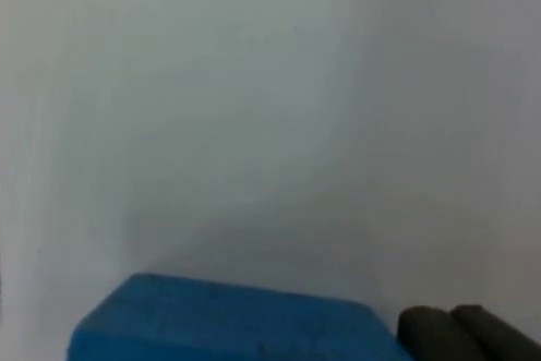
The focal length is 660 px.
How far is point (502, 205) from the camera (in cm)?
13.7
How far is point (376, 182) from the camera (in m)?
0.140
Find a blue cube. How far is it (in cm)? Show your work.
Pixel: (173, 347)
Opposite edges: (70, 346), (400, 346)
Apparent span = 400 - 70 = 330 px
Real span ~ 5.2 cm
Distance = focal length * real span / apparent span = 660 * 5.2 / 330 = 10.4 cm
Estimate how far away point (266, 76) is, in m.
0.142
